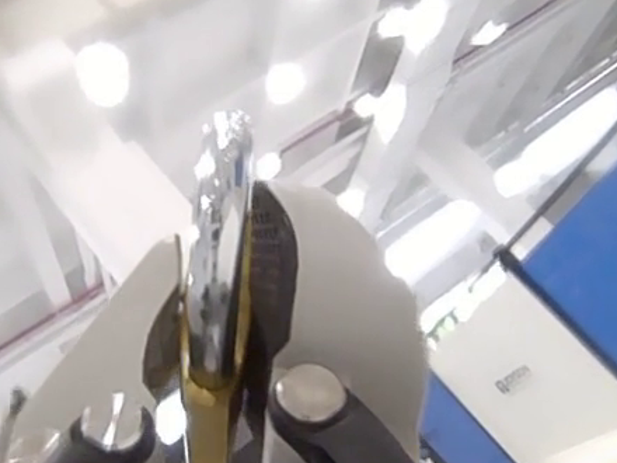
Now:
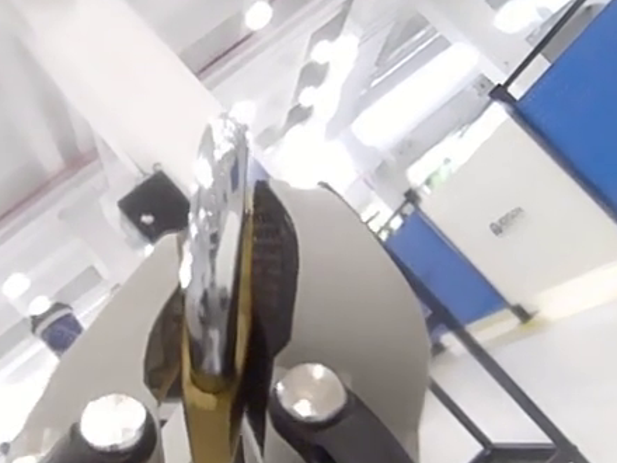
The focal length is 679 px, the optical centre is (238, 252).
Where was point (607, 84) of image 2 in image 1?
[608, 248]
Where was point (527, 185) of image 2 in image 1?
[533, 344]
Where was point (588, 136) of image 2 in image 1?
[591, 297]
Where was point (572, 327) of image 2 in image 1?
out of view
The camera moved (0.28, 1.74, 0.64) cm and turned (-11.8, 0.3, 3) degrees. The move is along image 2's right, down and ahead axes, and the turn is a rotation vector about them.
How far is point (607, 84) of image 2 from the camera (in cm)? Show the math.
Match in image 1: (608, 248)
Lens distortion: too large to triangulate
Estimated depth ≈ 276.9 cm
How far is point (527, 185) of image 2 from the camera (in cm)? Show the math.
Match in image 1: (533, 344)
Lens distortion: small
With the camera's turn undone = (533, 344) rotated by (11.8, -0.3, -3) degrees = (528, 188)
Shift in y = 188 - 185 = 3 px, too small to triangulate
Estimated depth ≈ 338.4 cm
